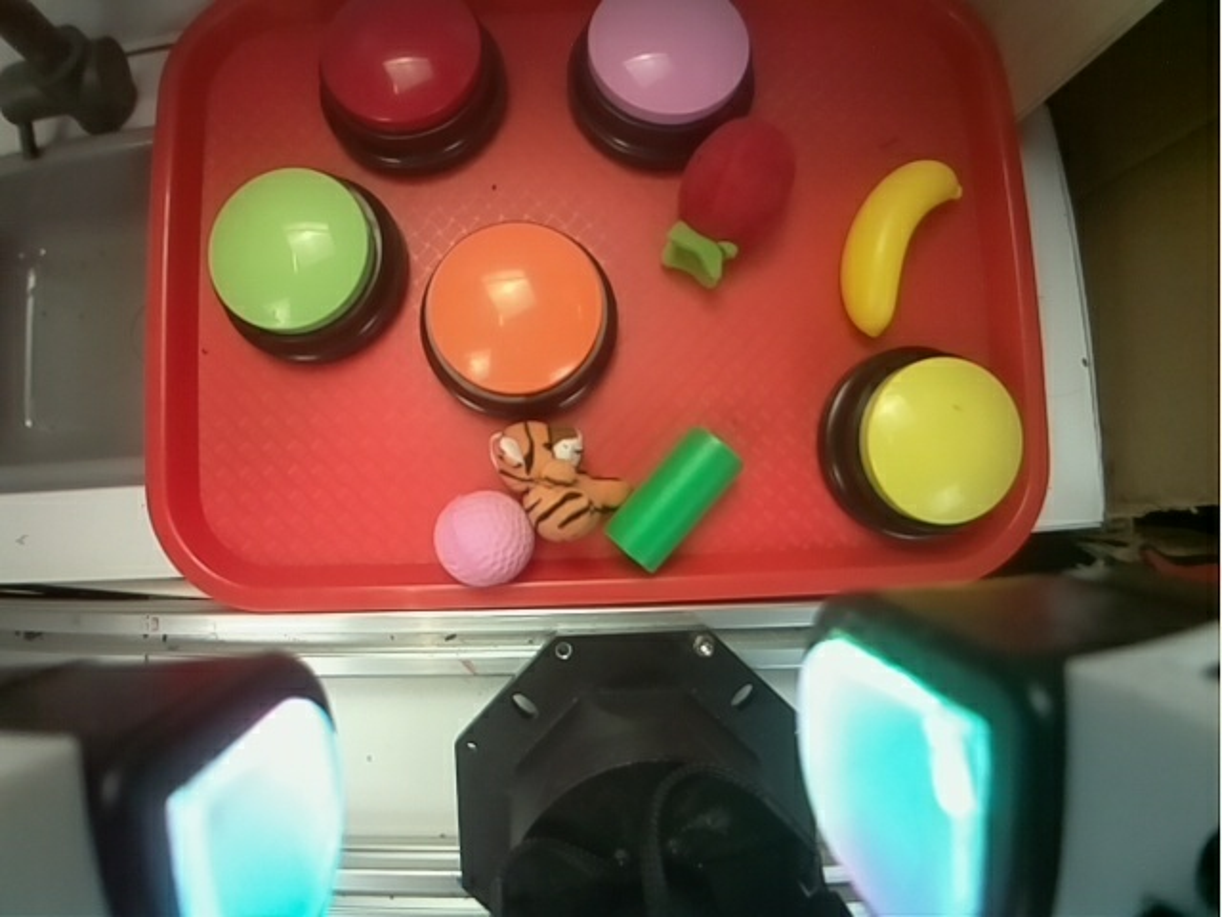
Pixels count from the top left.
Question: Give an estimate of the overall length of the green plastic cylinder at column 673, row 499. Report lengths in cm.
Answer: About 6.2 centimeters, I think.

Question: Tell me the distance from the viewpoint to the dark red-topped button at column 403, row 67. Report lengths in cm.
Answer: 25.9 centimeters, roughly.

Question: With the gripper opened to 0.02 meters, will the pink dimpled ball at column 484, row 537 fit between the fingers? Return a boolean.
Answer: false

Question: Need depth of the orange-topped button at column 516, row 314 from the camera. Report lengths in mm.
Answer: Somewhere near 253 millimeters.

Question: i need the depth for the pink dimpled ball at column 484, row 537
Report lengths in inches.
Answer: It's about 10.1 inches away.

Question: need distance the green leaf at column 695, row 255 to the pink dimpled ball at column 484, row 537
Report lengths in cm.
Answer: The distance is about 15.1 centimeters.

